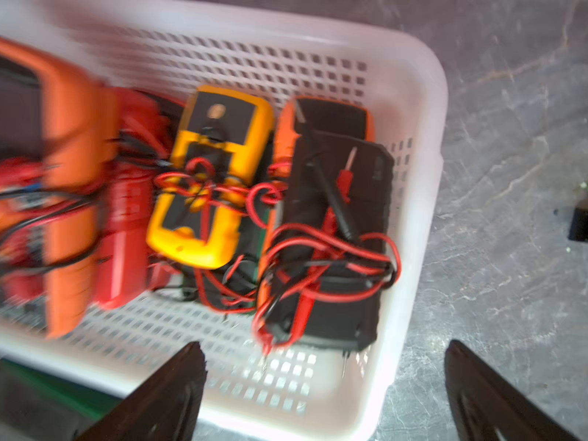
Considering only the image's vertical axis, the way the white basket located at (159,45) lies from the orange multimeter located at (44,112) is up.
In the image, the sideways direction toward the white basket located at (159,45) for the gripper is left.
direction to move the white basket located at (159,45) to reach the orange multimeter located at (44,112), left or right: left
